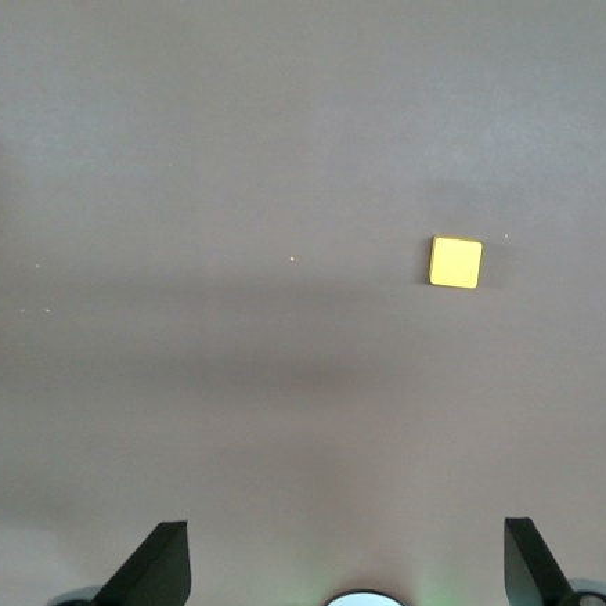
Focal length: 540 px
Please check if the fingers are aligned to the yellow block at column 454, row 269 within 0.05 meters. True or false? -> false
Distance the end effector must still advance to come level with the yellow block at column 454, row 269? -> 423 millimeters
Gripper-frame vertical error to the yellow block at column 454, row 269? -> 81 millimeters up
